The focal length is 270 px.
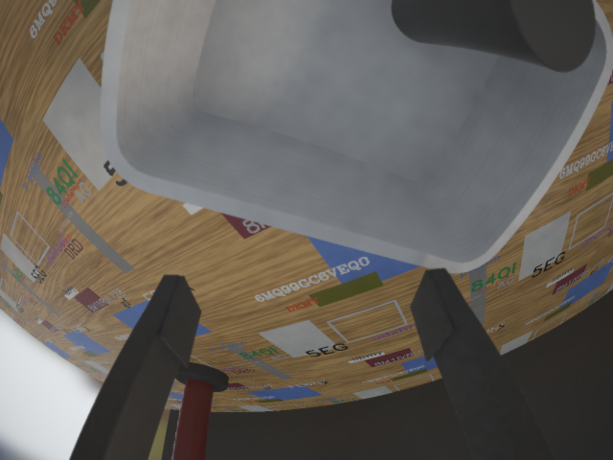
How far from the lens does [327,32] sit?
0.102 meters

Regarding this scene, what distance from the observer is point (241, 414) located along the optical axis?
0.631 meters

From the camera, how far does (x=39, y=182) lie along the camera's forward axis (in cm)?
14.8

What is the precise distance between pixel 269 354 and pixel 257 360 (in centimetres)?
3.2

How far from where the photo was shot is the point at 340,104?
126 millimetres

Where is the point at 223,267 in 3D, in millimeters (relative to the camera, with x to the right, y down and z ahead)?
(-66, 30, 207)

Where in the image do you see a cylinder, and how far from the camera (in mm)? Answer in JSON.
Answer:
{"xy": [505, 28], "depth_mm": 36}

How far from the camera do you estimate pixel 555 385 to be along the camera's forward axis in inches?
11.99

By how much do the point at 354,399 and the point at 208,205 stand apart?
21.05 inches

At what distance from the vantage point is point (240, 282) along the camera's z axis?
21.8cm

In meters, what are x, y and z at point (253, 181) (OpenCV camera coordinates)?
(-0.019, -0.017, 0.092)

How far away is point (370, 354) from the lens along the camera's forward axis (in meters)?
0.313

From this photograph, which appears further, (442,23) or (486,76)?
(486,76)

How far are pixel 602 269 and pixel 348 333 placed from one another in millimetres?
429

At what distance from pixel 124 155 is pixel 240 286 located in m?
0.167

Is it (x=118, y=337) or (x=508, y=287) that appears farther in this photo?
(x=118, y=337)

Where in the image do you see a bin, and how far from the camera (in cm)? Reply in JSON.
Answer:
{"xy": [339, 123], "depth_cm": 13.2}

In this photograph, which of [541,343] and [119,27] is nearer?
[119,27]

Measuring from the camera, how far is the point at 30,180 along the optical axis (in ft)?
0.477
